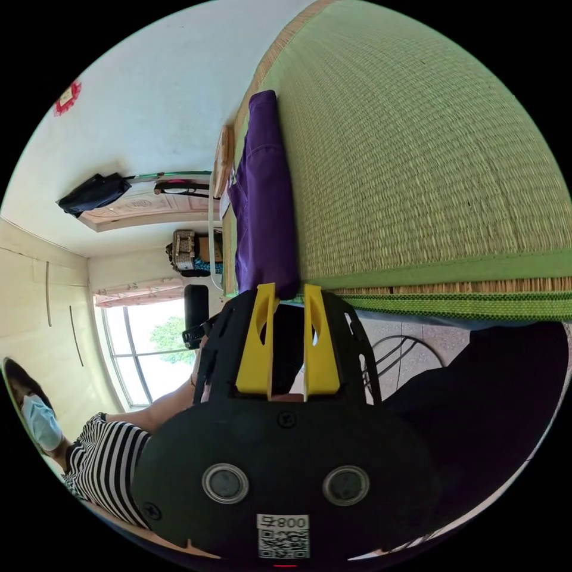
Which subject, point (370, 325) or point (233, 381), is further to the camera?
point (370, 325)

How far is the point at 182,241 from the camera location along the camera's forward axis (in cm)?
229.6

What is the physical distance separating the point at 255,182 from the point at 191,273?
119.03 inches

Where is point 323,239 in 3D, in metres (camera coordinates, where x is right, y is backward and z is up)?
(0.047, -0.224, 0.071)

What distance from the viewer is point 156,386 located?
297.3 centimetres

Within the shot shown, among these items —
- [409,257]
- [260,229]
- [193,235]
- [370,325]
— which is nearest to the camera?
[409,257]

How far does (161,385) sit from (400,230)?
4984 millimetres

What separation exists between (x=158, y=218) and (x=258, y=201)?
101.76 inches

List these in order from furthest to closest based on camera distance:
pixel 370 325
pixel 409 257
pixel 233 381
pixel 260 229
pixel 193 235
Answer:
pixel 193 235, pixel 370 325, pixel 260 229, pixel 409 257, pixel 233 381

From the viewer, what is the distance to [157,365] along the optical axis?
9.921ft

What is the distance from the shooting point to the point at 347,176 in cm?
17.3

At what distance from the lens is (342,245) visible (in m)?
0.195

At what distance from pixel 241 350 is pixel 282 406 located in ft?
0.110

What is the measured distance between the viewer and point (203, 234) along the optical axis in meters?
2.641

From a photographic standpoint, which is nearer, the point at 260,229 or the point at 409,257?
the point at 409,257

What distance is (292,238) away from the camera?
28.0 centimetres

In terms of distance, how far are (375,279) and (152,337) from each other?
4.388 meters

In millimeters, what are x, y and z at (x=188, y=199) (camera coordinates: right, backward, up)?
(-1214, -1637, 1091)

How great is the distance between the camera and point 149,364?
2939 millimetres

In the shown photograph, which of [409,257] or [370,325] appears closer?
[409,257]

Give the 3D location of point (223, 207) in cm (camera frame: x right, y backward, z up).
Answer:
(-44.2, -100.0, 55.3)

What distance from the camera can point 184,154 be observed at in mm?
913
